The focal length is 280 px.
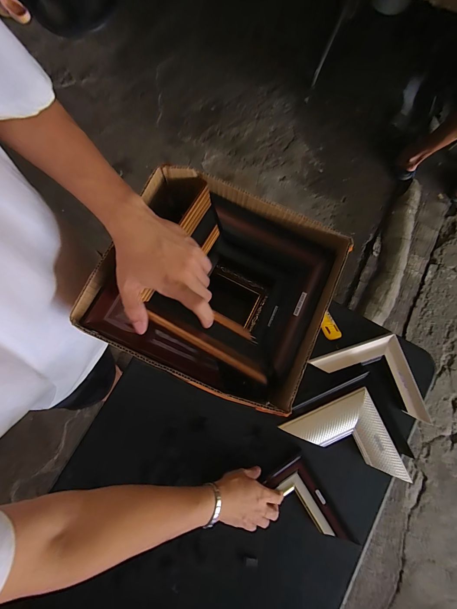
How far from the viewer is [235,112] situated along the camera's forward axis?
1.538 meters

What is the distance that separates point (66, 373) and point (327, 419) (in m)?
0.493

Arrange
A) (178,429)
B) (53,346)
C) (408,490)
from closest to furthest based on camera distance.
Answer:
(53,346)
(178,429)
(408,490)

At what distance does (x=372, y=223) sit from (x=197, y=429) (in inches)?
53.22

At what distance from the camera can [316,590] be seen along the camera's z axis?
56.9 centimetres

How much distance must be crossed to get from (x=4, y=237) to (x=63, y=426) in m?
1.264

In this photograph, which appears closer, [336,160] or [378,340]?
[378,340]

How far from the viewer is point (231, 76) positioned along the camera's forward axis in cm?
155.2

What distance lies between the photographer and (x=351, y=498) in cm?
55.1

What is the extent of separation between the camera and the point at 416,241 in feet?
4.784

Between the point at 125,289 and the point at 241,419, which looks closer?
the point at 125,289

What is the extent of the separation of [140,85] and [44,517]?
2043 mm

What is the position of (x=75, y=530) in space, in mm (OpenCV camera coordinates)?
(-160, 236, 297)

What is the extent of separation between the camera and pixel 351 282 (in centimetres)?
141.0

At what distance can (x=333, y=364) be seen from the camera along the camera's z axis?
1.987ft

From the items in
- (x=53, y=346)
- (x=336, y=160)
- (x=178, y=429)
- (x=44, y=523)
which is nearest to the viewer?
(x=44, y=523)

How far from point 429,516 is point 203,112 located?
2.230 m

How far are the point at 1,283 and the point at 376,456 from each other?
0.665m

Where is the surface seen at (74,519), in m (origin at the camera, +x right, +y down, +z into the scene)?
(-0.164, 0.230, 0.305)

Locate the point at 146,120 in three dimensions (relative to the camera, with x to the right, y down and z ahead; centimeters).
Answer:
(-47.3, -105.9, 163.7)

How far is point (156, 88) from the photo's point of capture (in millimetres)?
1616

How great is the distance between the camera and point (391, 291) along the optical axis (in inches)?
54.01

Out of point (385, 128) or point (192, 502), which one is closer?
point (192, 502)
